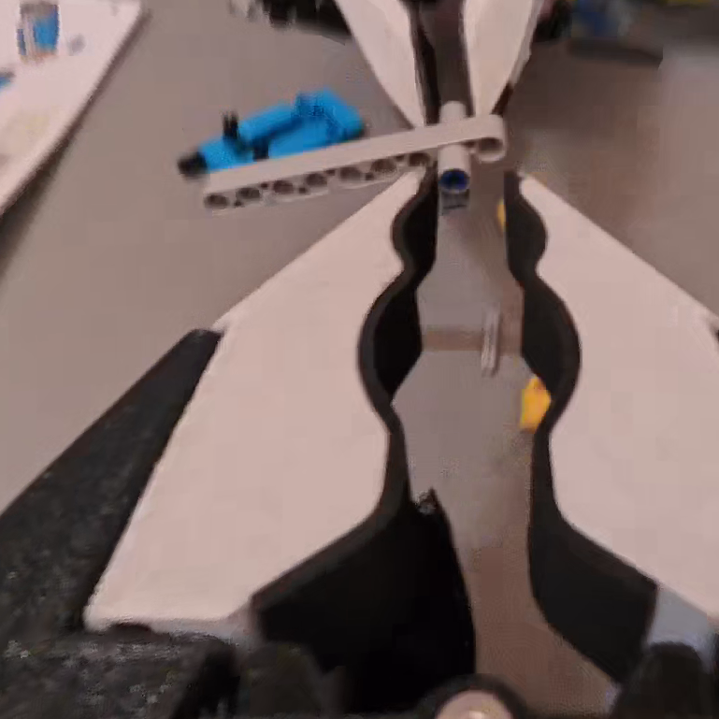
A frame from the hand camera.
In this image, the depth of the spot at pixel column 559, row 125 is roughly 29.4 centimetres.
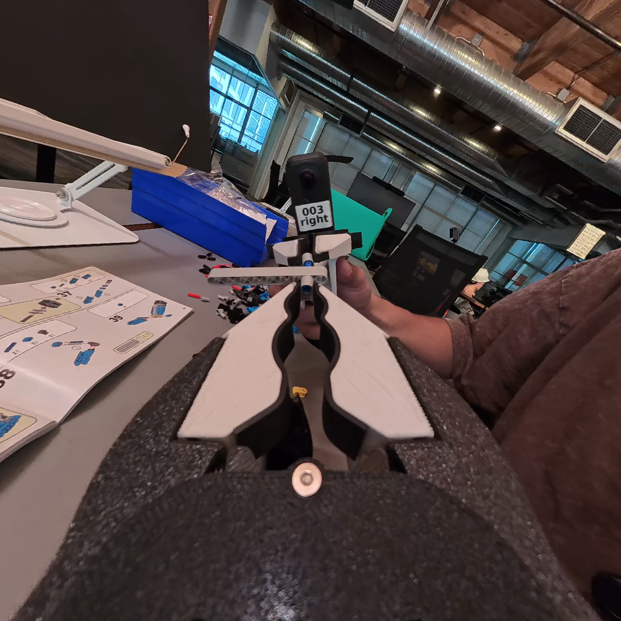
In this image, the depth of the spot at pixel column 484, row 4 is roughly 283.5 centimetres.
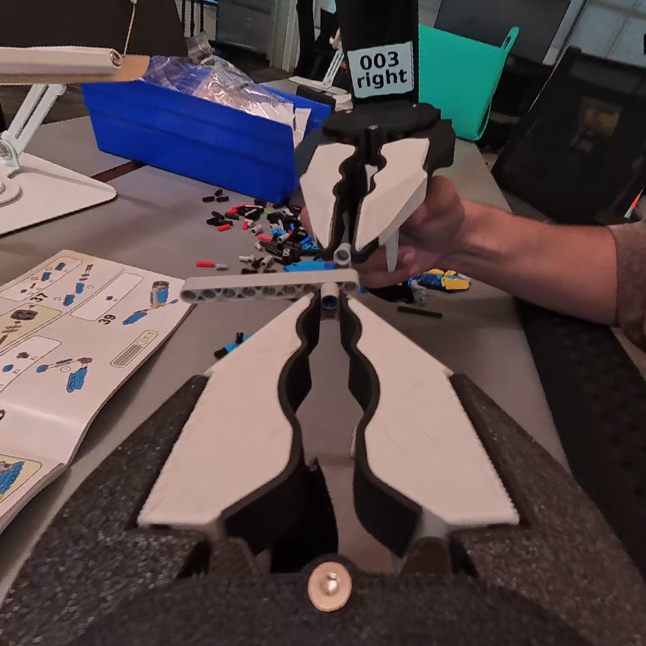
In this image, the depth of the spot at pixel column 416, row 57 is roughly 24.0 centimetres.
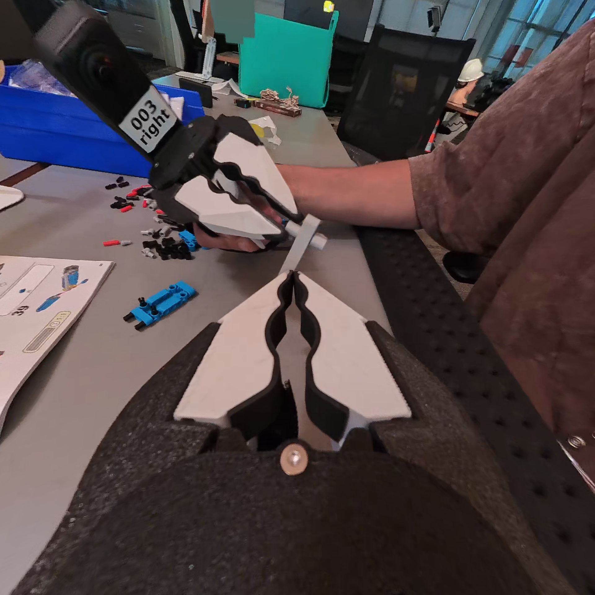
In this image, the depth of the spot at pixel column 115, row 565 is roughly 3.9 centimetres.
